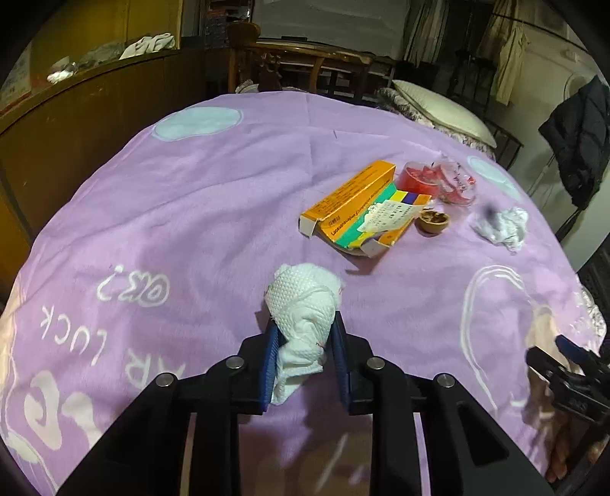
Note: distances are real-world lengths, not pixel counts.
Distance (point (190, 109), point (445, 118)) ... 117.0 centimetres
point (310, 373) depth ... 10.3 centimetres
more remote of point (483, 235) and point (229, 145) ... point (229, 145)
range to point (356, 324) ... 13.4 centimetres
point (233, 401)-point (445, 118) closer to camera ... point (233, 401)
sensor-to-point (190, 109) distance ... 34.2 centimetres
